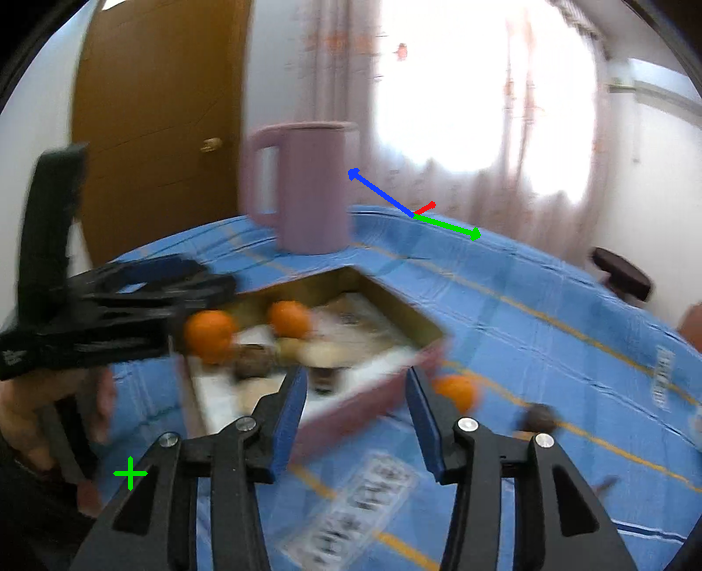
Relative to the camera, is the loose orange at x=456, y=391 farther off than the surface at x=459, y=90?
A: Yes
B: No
B
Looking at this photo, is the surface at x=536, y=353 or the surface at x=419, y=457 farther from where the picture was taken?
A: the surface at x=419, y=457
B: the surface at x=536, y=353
B
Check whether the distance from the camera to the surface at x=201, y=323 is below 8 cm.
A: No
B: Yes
A
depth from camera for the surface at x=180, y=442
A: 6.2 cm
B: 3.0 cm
A
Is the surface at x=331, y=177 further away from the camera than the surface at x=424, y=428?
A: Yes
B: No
A
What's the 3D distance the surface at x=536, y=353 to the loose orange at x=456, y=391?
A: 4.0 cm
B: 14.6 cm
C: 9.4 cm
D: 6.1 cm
B
